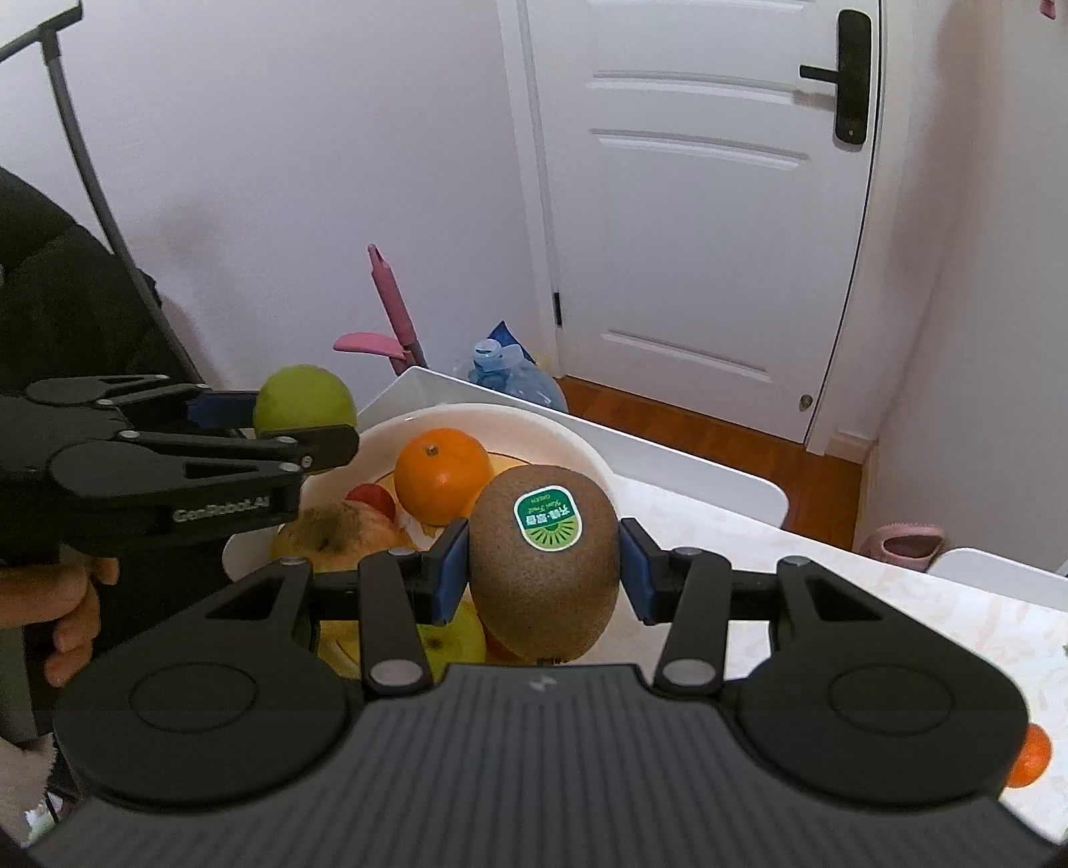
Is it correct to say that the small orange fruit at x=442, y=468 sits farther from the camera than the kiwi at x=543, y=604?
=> yes
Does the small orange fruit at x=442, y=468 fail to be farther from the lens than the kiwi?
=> no
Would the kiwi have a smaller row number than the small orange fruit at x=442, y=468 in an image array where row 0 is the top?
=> no
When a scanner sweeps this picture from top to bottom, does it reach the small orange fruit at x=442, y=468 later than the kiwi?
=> no
